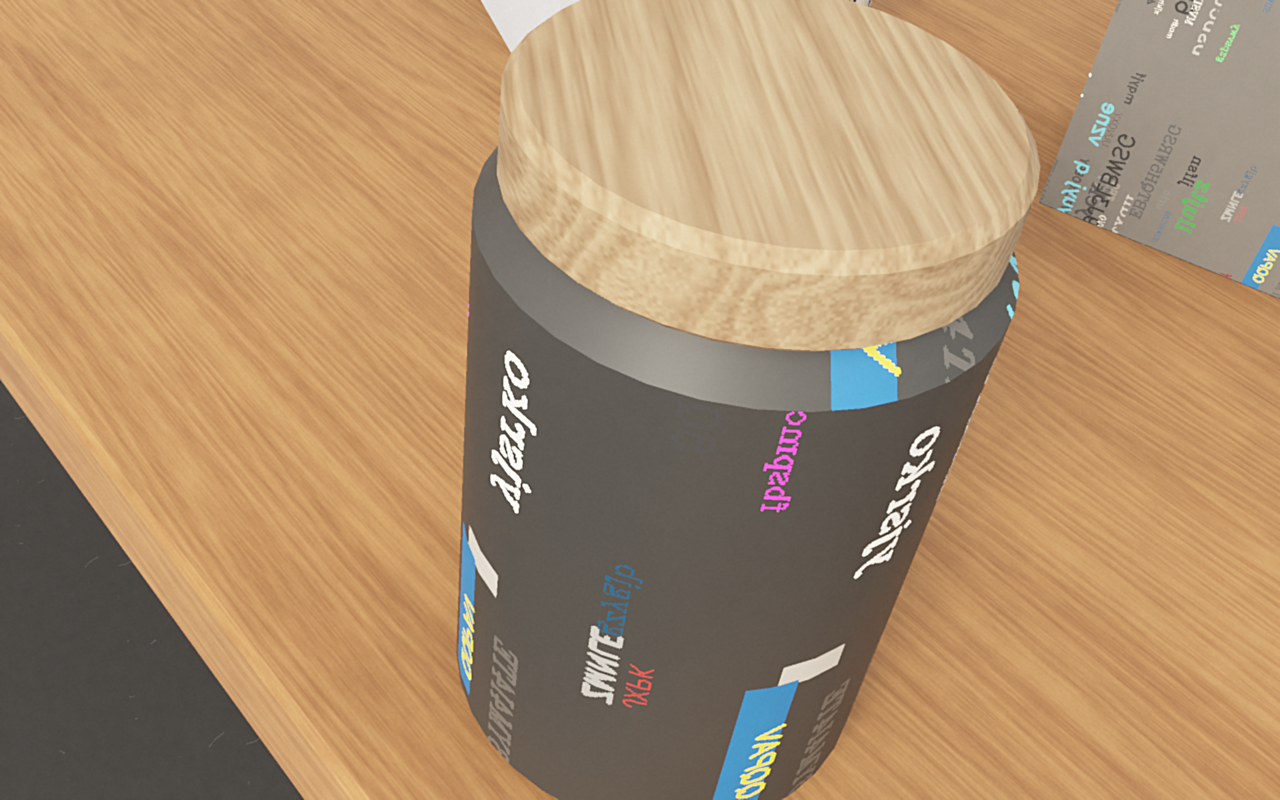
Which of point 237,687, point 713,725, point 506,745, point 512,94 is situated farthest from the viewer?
point 237,687

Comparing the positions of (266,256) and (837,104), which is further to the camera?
(266,256)

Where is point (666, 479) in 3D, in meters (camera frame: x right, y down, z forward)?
(0.003, 0.010, 0.162)

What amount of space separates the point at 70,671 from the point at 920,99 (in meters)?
1.01

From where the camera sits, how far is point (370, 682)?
0.788 feet

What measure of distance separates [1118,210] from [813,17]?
0.23 meters

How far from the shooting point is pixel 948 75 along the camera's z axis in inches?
6.92

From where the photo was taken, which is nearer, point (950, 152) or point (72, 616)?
point (950, 152)

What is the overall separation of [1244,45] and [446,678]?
0.854ft

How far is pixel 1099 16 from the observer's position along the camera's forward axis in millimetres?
495

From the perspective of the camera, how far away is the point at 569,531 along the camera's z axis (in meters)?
0.18

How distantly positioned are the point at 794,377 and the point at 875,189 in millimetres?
24

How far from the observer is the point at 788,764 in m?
0.22

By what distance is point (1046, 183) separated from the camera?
0.39m

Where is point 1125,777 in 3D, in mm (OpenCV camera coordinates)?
(93, 72, 245)

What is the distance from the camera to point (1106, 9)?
1.643 feet

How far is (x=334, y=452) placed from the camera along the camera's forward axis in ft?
0.92

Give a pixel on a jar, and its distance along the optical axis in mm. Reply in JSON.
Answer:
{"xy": [717, 378], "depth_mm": 152}
